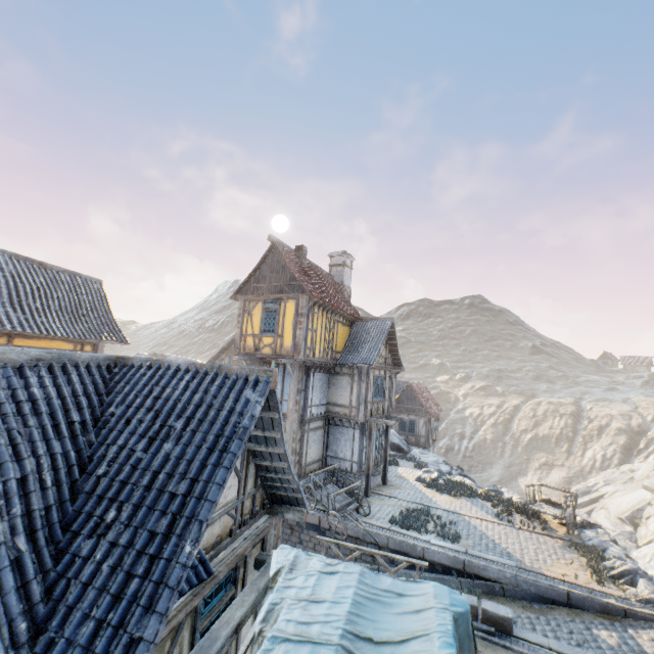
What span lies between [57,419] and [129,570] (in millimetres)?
2278

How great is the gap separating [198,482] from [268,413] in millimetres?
1679

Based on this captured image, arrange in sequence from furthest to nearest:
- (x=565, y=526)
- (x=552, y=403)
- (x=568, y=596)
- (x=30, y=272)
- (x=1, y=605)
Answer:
1. (x=552, y=403)
2. (x=565, y=526)
3. (x=30, y=272)
4. (x=568, y=596)
5. (x=1, y=605)

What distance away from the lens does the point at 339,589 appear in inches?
202

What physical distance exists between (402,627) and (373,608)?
1.55ft

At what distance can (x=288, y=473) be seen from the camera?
20.8ft

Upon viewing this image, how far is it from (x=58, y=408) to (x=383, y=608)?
5547 mm

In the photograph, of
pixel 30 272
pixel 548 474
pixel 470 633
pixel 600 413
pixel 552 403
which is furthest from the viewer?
pixel 552 403

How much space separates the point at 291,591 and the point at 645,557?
121 feet

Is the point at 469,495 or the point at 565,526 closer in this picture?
the point at 565,526

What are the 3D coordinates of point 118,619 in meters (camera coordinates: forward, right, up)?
(3.03, -1.94, -2.71)

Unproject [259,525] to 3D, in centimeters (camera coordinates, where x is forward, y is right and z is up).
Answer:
(636, -132, -386)

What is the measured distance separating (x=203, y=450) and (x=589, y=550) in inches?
680

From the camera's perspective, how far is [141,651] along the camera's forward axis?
112 inches

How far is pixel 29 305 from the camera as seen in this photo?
39.3ft

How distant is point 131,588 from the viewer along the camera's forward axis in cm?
321

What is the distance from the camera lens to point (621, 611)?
1009 cm

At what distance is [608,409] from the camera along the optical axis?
56.7 metres

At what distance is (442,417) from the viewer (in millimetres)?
63156

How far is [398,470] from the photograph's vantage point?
75.4 feet

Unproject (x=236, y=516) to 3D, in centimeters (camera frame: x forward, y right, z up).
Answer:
(579, -160, -336)

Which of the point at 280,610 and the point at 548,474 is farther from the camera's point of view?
the point at 548,474

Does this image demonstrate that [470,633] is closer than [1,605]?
No
